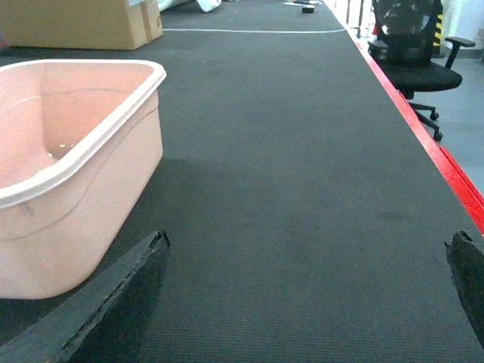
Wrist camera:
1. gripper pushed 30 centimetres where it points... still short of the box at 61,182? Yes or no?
No.
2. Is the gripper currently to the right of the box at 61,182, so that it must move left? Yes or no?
Yes.
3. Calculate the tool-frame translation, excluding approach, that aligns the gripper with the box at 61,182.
17.1 centimetres left / 7.2 centimetres down.
